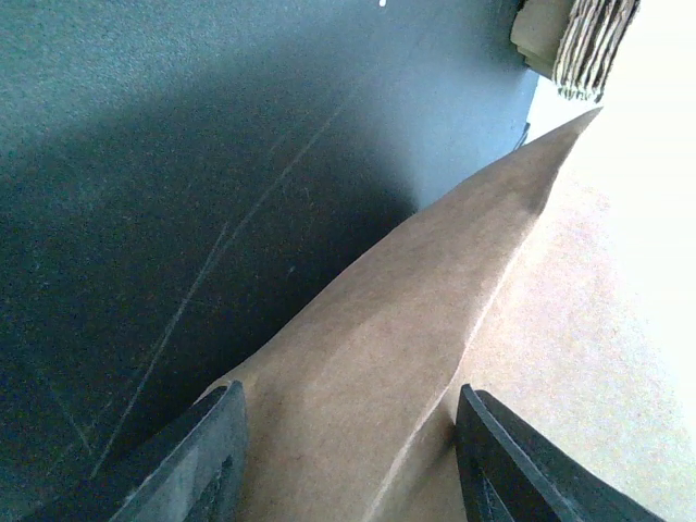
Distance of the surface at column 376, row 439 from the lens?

88 mm

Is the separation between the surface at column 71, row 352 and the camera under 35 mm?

No

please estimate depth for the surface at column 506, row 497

67 mm

